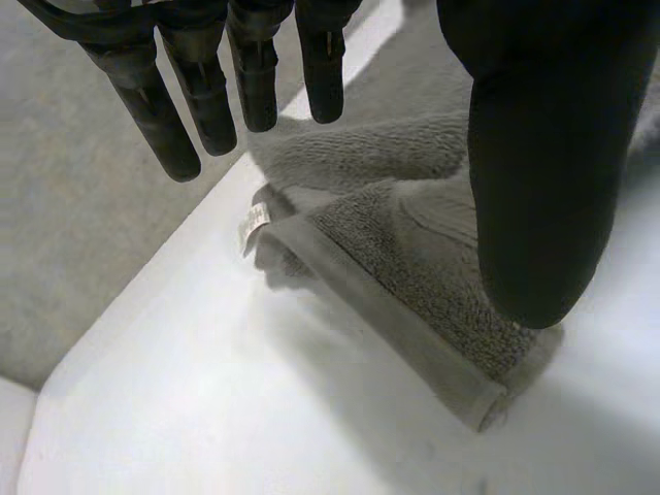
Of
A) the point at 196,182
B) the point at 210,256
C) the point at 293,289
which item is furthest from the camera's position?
the point at 196,182

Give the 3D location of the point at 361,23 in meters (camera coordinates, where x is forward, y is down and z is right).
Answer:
(0.719, -0.407, 0.054)

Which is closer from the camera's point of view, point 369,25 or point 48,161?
point 48,161

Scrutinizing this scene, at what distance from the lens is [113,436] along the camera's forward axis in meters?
0.355

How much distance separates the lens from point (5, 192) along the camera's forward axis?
1.733ft

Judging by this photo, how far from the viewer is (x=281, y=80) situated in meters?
0.675

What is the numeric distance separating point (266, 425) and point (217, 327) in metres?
0.132

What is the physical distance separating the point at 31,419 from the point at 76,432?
17.5 cm

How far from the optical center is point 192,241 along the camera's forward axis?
0.552 m

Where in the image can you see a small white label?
(253, 224)

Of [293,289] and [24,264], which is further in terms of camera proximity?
[24,264]

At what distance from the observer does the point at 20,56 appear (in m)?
0.507

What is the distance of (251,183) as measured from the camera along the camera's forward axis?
55.3 cm

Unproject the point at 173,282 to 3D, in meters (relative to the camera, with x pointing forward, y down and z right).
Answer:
(0.500, 0.038, -0.195)

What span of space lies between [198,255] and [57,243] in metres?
0.233

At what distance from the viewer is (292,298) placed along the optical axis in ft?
1.021

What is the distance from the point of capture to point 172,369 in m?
0.362

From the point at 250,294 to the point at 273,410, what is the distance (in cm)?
12.6
